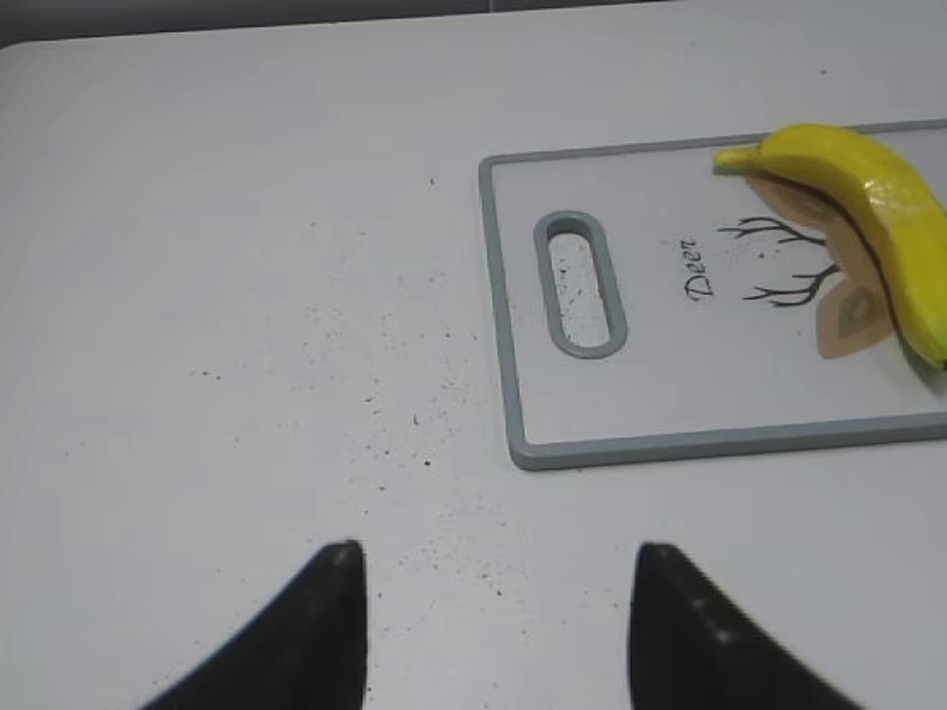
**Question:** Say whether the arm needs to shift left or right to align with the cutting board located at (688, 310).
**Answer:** right

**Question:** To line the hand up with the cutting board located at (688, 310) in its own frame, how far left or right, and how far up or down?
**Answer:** 0.103 m right, 0.044 m down

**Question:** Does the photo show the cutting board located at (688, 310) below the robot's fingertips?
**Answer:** no

